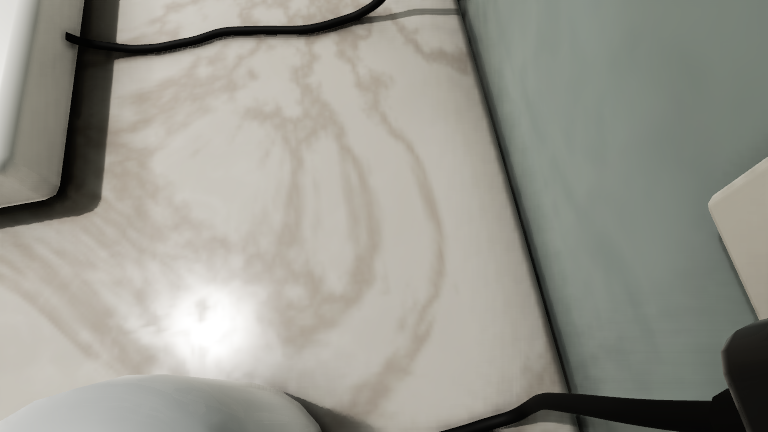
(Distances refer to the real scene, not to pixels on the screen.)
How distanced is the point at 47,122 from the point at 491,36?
11.03 inches

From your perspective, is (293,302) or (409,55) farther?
(409,55)

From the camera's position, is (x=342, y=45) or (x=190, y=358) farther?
(x=342, y=45)

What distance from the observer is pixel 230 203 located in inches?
11.38

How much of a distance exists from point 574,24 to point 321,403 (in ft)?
0.687

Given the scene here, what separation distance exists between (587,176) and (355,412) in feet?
0.530

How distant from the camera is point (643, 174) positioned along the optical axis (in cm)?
13.7

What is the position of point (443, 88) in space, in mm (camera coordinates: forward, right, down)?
(307, 40, -85)

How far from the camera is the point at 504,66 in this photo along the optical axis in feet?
0.849

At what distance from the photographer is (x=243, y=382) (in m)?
0.229

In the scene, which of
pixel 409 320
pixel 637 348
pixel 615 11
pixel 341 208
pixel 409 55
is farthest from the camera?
pixel 409 55

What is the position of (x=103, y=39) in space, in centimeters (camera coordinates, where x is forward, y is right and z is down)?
(35.0, -21.4, -13.4)

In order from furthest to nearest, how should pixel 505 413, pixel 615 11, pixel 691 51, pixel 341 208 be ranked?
1. pixel 341 208
2. pixel 505 413
3. pixel 615 11
4. pixel 691 51

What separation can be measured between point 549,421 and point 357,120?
207mm

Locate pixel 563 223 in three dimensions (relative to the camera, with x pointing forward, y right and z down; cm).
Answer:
(21.0, 8.2, 0.3)

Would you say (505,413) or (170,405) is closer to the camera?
(170,405)

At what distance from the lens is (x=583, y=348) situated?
0.212 meters

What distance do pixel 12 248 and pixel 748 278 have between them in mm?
366

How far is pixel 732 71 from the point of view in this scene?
0.318ft

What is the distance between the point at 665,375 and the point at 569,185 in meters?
0.081

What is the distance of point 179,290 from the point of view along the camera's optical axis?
27.1 cm

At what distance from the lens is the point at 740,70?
9.5 centimetres

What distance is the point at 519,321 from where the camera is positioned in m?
0.248
